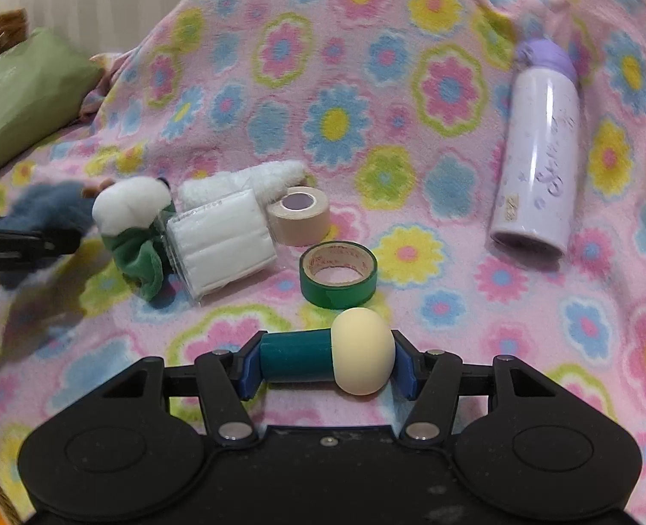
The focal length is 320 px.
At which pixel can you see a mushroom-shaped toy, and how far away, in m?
(327, 356), 0.116 m

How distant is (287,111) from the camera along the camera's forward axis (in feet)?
0.92

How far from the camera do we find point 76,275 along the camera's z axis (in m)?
0.21

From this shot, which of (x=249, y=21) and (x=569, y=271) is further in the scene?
(x=249, y=21)

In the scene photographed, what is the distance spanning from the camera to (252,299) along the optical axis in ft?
0.63

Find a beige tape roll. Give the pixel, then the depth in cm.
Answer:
(298, 215), 22.8 cm

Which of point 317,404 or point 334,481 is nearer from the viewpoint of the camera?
point 334,481

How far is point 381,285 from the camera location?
19.9cm

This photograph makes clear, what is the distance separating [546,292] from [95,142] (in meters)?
0.55

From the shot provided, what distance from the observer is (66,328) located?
16.8cm

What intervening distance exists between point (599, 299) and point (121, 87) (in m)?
0.59

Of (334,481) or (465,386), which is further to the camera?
(465,386)

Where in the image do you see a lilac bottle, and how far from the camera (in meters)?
(537, 159), 0.181 meters

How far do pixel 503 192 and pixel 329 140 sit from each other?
155mm

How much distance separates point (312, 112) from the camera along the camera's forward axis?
0.27m

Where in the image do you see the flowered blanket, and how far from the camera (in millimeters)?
[366, 108], 254 millimeters

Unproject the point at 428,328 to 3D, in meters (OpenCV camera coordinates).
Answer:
(0.058, 0.037, 0.168)

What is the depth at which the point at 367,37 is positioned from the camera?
0.23 meters

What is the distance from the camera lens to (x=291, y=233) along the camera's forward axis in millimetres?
232

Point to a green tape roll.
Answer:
[338, 275]

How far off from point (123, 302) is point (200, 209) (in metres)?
0.09

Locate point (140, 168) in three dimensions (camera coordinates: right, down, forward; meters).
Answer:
(-0.220, -0.113, 0.330)
